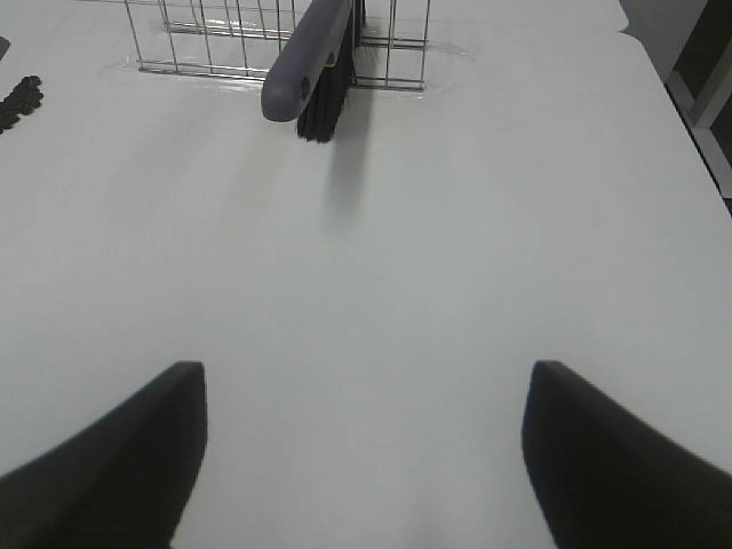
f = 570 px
> In the camera's picture, would you move the gripper up or down to point at the brush near (311, 63)? Answer in a sentence.
It has to go up to point at the brush near (311, 63).
> What is the depth gap between the gripper fingertips and the brush near (311, 63), along the approach direction only? Tell me briefly.
Around 31.1 centimeters to go.
> How much do the fingers need to go left or right to get in line with the brush near (311, 63)? Tell me briefly.
Something like 3.1 centimeters to the left.
